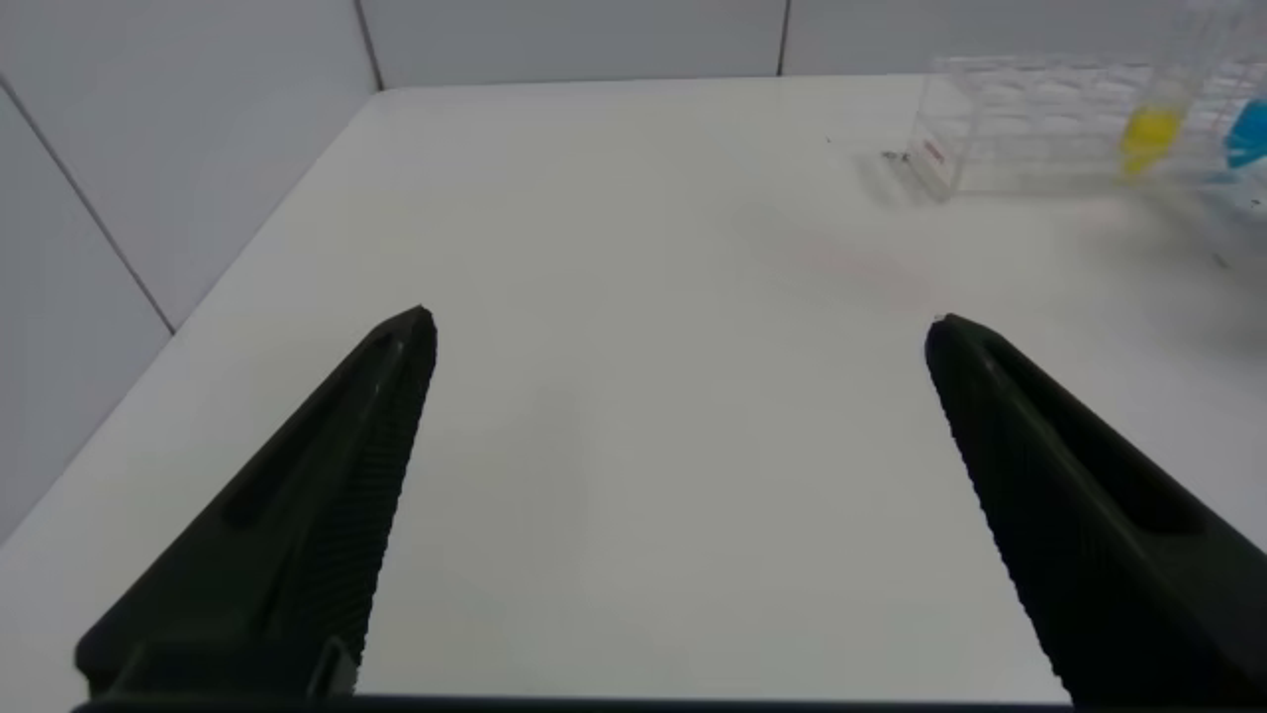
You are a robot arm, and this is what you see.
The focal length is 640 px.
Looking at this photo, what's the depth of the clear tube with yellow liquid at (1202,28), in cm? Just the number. 39.3
